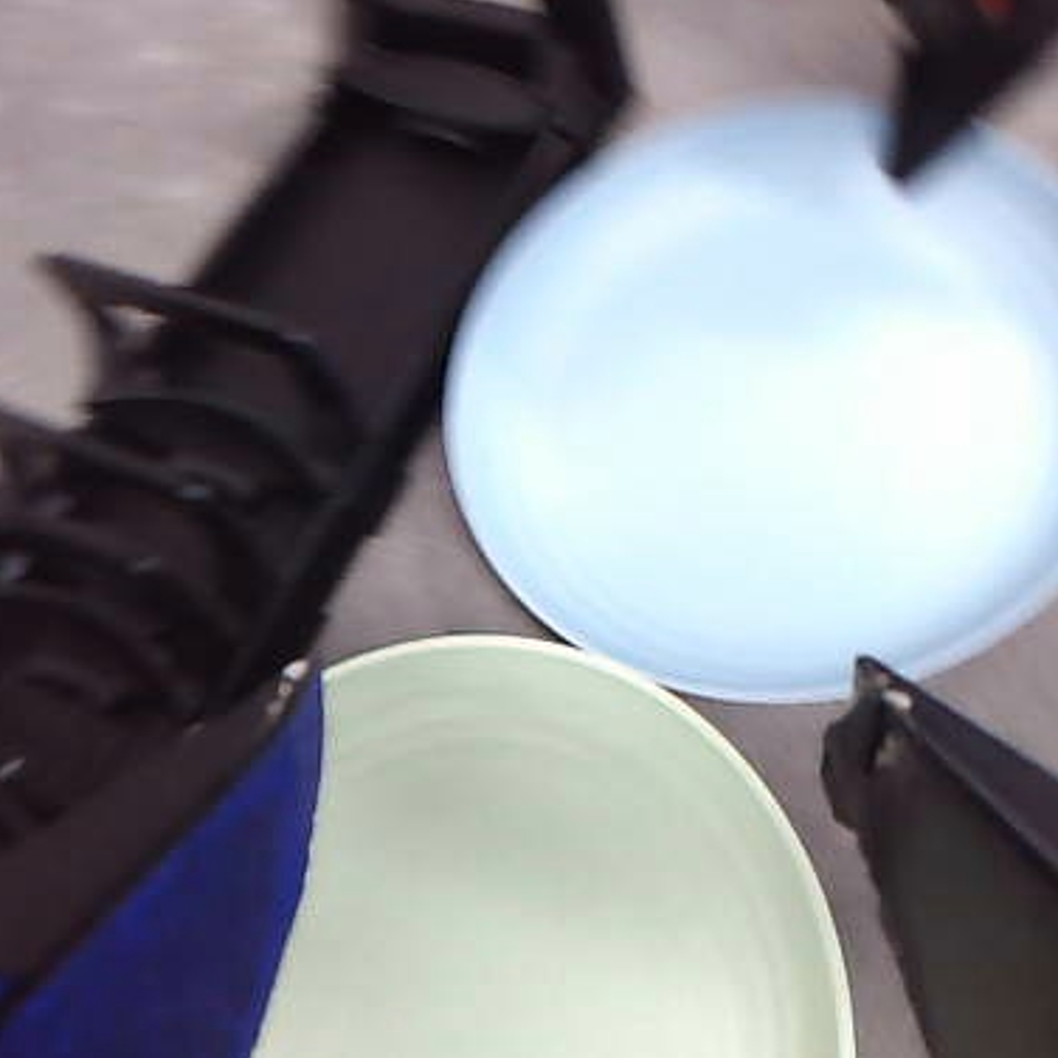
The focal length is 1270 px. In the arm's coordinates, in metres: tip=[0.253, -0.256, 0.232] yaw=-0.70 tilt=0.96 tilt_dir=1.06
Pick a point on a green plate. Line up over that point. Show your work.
Green plate: at (561, 921)
Spot straight below the gripper: (821, 1030)
Gap right in the picture ≈ -0.066 m
Gap up in the picture ≈ 0.031 m
Picture right, in the arm's axes = (cos(yaw), sin(yaw)) = (cos(-0.70), sin(-0.70)) = (0.765, -0.644)
Picture up, in the arm's axes = (-sin(yaw), cos(yaw)) = (0.644, 0.765)
Move = gap right × picture right + gap up × picture up = -0.066 × (0.765, -0.644) + 0.031 × (0.644, 0.765) = (-0.031, 0.066) m
Target = tip + move = (0.253, -0.256) + (-0.031, 0.066) = (0.222, -0.190) m
Length of the move = √((-0.031)² + 0.066²) = 0.073 m
Lined up before the move (within 0.02 m)? 0.073 ≥ 0.02, so no
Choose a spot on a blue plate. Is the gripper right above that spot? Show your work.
Blue plate: at (794, 415)
Spot straight below the gripper: (821, 1030)
Gap right in the picture ≈ 0.011 m (as if seen from straight overhead; perspective puts the point's pixel left of the landing spot)
Gap up in the picture ≈ 0.175 m
Picture right, in the arm's axes = (cos(yaw), sin(yaw)) = (cos(-0.70), sin(-0.70)) = (0.765, -0.644)
Picture up, in the arm's axes = (-sin(yaw), cos(yaw)) = (0.644, 0.765)
Move = gap right × picture right + gap up × picture up = 0.011 × (0.765, -0.644) + 0.175 × (0.644, 0.765) = (0.121, 0.127) m
Target = tip + move = (0.253, -0.256) + (0.121, 0.127) = (0.374, -0.129) m
Length of the move = √(0.121² + 0.127²) = 0.175 m
Lined up (within 0.02 m)? 0.175 ≥ 0.02, so no
